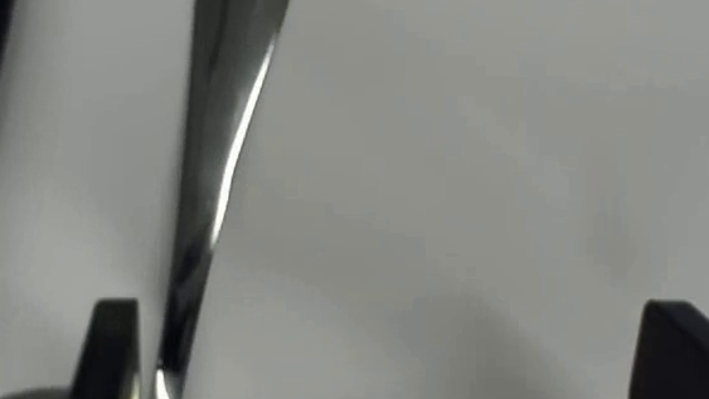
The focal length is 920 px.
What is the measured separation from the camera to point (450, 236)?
7.62 inches

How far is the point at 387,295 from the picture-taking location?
19.2 cm

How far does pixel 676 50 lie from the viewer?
201mm

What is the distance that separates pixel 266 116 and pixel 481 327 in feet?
0.205

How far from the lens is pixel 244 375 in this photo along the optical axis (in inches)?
7.32

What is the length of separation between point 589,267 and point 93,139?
4.13 inches

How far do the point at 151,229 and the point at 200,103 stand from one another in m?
0.027

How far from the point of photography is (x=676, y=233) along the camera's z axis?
205 millimetres

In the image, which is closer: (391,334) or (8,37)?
(8,37)

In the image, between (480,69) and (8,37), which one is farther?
(480,69)

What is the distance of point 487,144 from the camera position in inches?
7.63

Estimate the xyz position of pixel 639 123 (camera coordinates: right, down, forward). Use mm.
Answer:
(57, -15, 201)

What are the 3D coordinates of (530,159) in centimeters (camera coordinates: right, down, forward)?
(3.5, -0.8, 19.6)

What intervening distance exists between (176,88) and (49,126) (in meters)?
0.026

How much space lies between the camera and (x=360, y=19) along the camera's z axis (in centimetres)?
18.6

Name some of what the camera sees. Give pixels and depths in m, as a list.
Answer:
- silver spoon (223,63): 0.179 m

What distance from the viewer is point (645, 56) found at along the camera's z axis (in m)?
0.200
